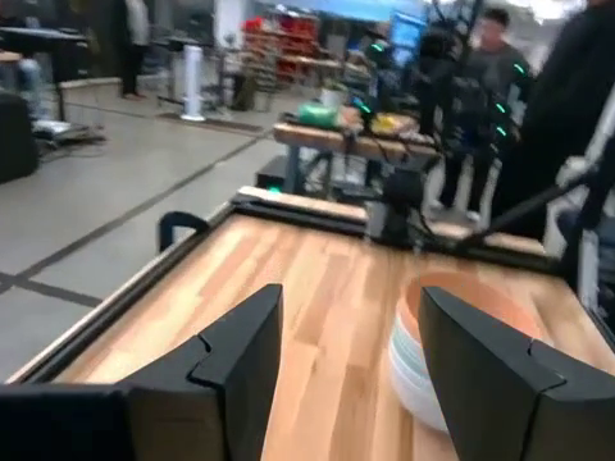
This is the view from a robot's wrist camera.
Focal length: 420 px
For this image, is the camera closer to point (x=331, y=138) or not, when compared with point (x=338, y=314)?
No.
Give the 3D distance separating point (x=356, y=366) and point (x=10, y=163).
3.57 metres.
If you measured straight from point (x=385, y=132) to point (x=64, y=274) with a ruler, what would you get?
1.80 metres.
